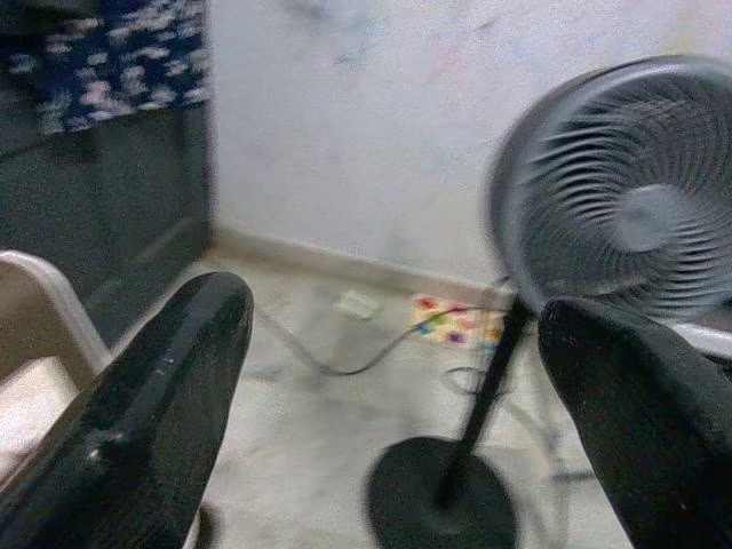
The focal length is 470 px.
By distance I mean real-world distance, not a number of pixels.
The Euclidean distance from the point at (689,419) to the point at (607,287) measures 45.6 centimetres.
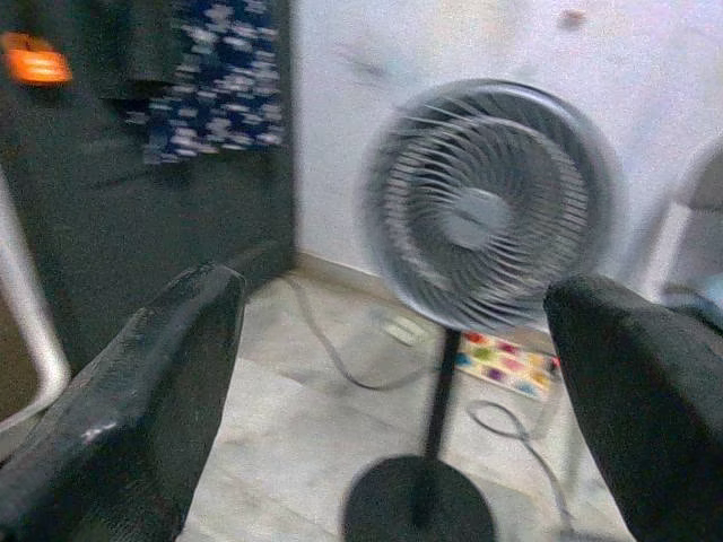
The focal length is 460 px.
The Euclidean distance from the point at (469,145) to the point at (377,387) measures 81.0 centimetres.
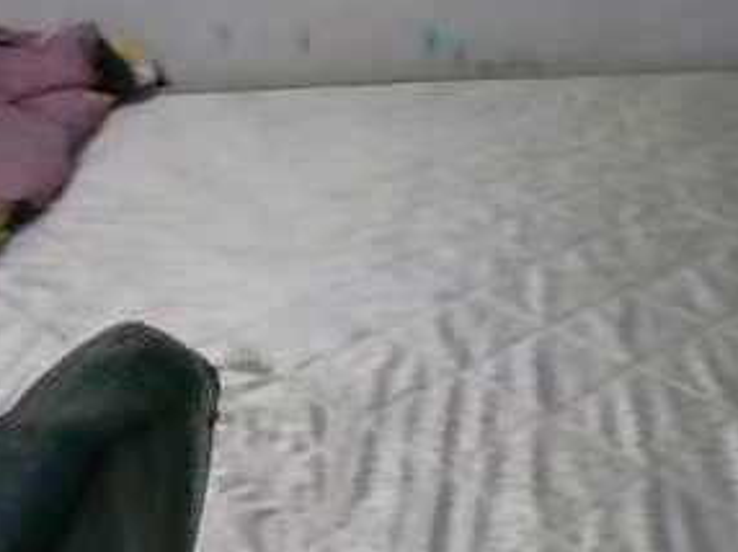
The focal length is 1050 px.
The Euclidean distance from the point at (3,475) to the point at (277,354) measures 81.8 centimetres.
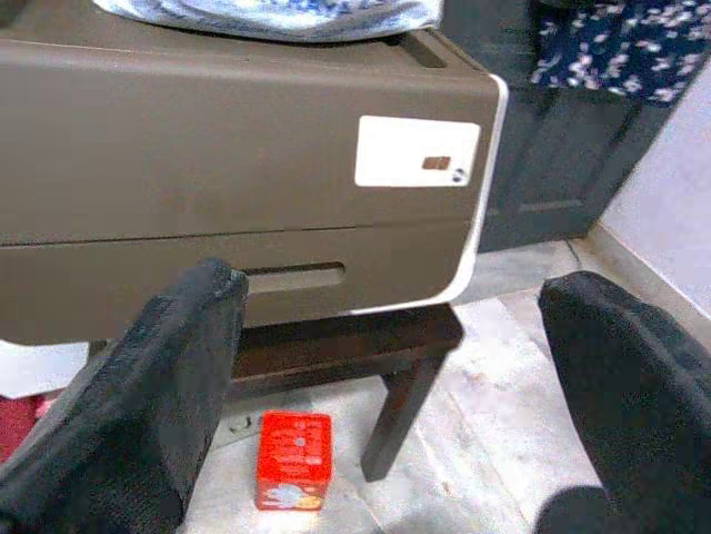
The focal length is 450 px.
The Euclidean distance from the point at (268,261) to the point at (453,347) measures 27.8 centimetres.
